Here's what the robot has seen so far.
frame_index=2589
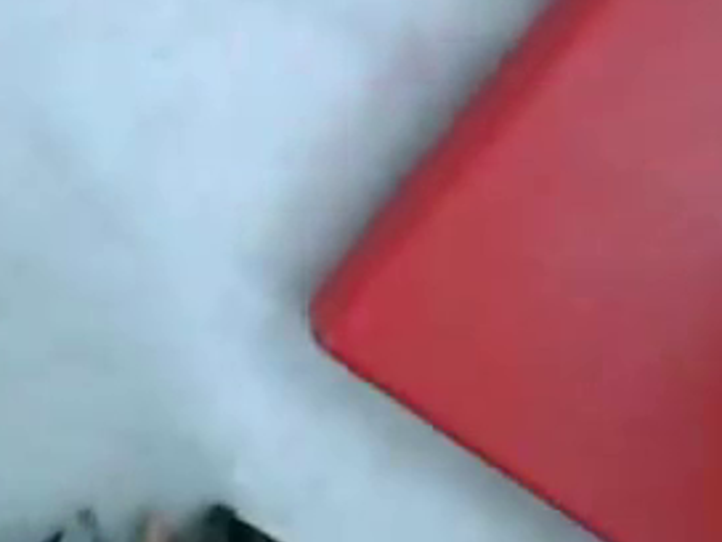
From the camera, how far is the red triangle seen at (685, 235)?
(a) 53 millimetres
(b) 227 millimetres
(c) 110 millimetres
c
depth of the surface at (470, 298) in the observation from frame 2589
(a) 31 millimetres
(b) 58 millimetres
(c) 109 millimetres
c
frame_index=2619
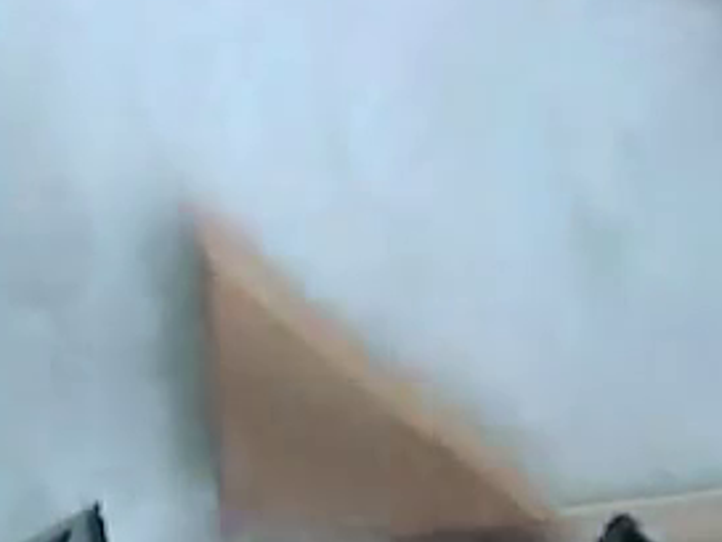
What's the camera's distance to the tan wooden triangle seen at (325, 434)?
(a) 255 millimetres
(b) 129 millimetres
b
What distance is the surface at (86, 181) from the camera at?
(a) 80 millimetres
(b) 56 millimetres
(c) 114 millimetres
c
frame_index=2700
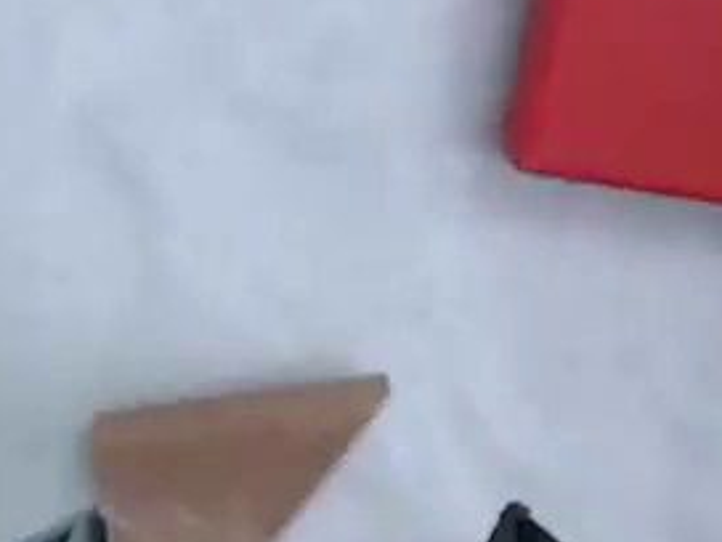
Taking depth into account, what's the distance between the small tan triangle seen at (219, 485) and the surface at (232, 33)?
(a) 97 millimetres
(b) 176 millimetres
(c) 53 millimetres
c
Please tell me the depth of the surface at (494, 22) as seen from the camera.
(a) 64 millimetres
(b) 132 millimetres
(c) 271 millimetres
b
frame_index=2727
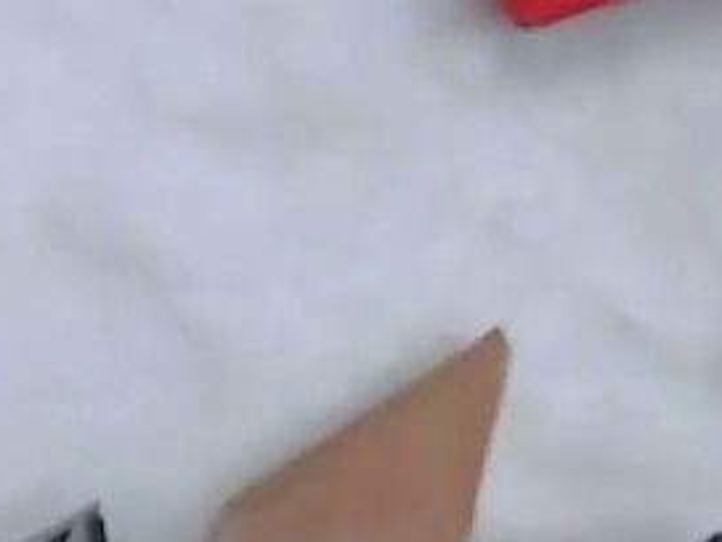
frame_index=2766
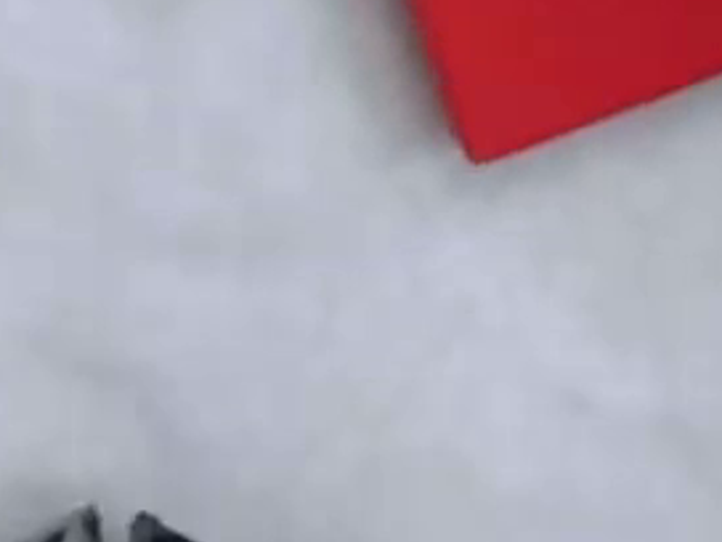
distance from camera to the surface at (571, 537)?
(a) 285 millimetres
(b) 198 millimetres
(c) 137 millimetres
c
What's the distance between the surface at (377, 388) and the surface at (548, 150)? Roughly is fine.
30 millimetres
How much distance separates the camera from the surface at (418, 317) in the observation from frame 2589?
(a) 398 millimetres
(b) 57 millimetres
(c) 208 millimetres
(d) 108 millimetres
d
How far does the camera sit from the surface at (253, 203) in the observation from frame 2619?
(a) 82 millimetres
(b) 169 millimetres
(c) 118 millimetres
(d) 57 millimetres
c
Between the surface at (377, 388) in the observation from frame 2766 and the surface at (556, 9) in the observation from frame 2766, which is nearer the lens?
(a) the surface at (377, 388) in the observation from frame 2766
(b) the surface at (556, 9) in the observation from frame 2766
b
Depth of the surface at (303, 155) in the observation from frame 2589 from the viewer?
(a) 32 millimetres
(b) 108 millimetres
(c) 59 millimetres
b
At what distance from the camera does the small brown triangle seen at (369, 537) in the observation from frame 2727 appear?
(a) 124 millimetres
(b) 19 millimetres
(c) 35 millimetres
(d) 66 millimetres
a
